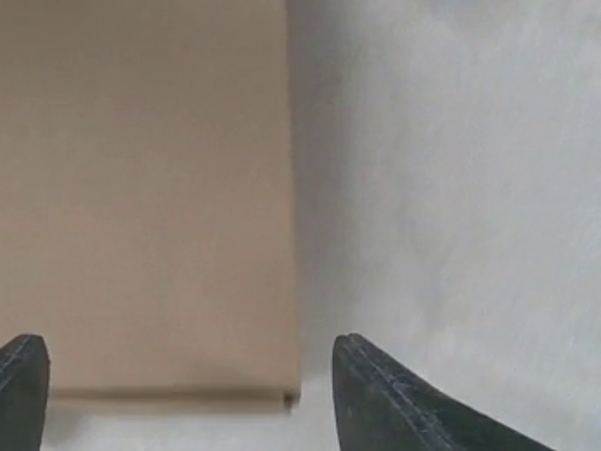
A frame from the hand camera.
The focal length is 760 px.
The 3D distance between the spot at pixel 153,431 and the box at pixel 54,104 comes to 115 mm.
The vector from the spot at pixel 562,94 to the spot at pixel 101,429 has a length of 187 mm.
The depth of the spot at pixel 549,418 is 245 mm.
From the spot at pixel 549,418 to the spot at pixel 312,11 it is 152 mm.
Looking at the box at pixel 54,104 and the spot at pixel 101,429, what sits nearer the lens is the box at pixel 54,104.
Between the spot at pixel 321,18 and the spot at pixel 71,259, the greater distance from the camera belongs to the spot at pixel 321,18.
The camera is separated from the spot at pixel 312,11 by 257 mm.
